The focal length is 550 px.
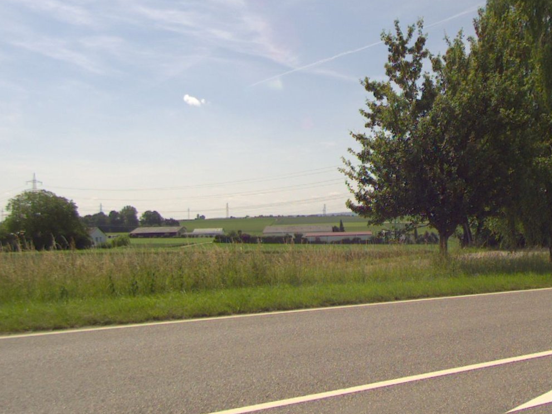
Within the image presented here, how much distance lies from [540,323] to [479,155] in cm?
891

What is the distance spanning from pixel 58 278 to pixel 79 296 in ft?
2.82

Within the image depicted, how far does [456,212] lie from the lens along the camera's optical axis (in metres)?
15.9

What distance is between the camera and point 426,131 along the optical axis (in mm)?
16356

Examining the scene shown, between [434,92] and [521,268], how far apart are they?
18.4ft

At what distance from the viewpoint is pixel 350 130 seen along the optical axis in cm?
1879

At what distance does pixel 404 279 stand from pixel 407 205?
8.65 metres

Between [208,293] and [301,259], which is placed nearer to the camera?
[208,293]

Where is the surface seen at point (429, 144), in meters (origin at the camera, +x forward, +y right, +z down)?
(16.51, 4.76, -1.88)

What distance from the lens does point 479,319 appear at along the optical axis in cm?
760

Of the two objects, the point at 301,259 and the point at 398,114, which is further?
the point at 398,114

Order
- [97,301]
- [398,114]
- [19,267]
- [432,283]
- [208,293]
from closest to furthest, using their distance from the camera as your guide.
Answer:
[97,301], [208,293], [19,267], [432,283], [398,114]

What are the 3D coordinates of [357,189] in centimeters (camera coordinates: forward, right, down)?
(1762, 267, -55)

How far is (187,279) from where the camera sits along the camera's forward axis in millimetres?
10731

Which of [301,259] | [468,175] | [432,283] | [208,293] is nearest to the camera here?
[208,293]

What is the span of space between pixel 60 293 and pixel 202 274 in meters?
2.50

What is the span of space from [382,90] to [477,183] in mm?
4872

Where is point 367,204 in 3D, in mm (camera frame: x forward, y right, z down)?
(17743, 3024, -94)

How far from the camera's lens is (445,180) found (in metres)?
15.5

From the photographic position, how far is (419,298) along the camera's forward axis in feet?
31.9

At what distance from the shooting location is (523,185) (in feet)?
59.1

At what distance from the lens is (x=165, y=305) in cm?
855

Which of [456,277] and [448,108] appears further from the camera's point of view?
[448,108]
